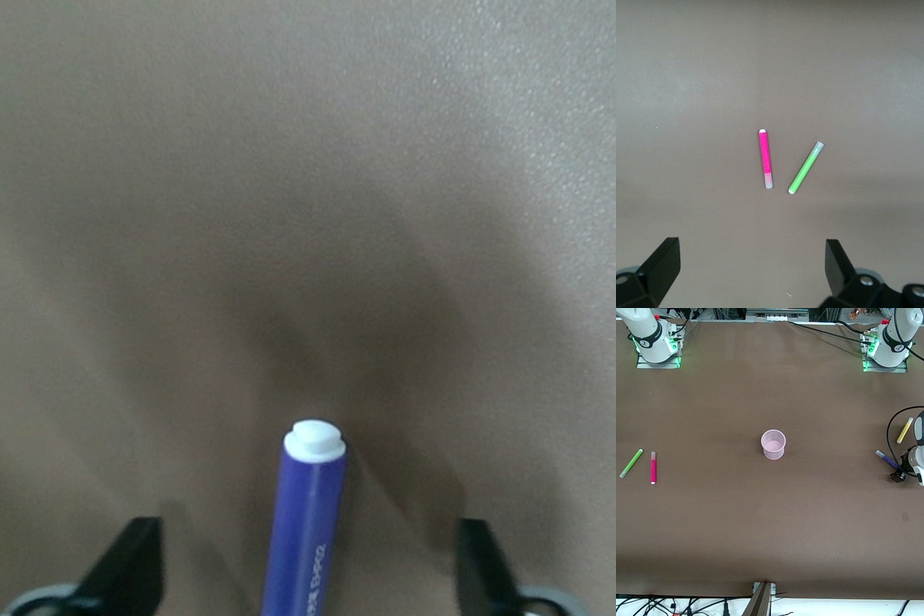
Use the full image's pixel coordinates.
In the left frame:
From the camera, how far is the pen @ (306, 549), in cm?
14.9 cm
